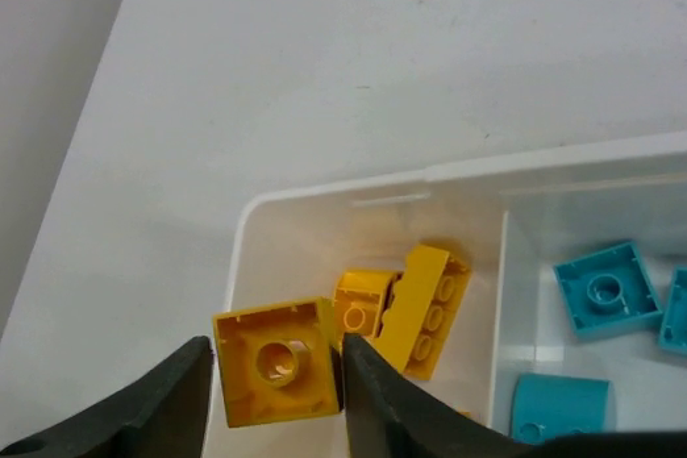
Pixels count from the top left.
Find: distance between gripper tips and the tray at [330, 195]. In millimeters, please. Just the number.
102
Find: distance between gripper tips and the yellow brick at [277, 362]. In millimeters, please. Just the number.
9
